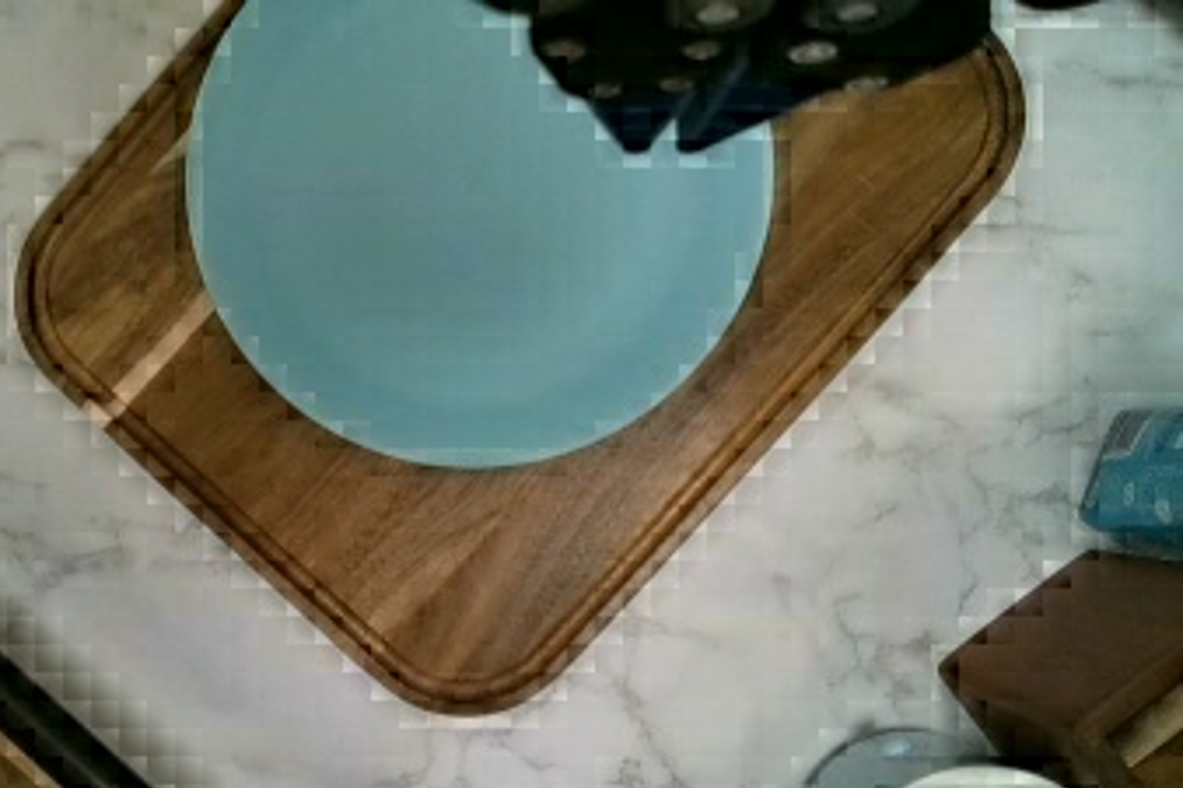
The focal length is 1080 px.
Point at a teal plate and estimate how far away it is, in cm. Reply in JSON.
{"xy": [481, 274], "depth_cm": 47.9}
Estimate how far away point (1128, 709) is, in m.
0.367
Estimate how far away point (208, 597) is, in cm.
49.6
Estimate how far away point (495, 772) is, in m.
0.486
